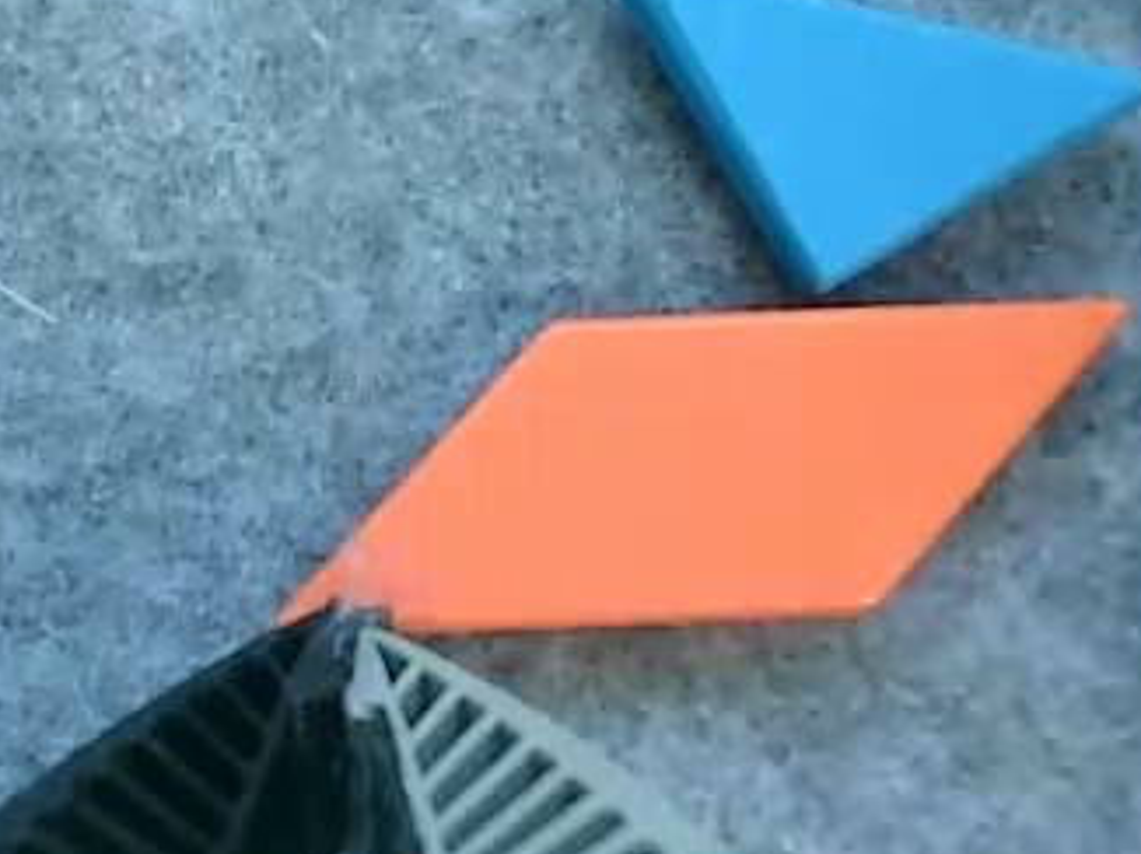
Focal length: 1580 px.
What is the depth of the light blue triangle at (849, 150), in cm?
13.0
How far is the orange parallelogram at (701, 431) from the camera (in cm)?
12.8
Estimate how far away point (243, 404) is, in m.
0.137
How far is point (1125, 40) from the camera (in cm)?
14.0
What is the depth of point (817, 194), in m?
0.130
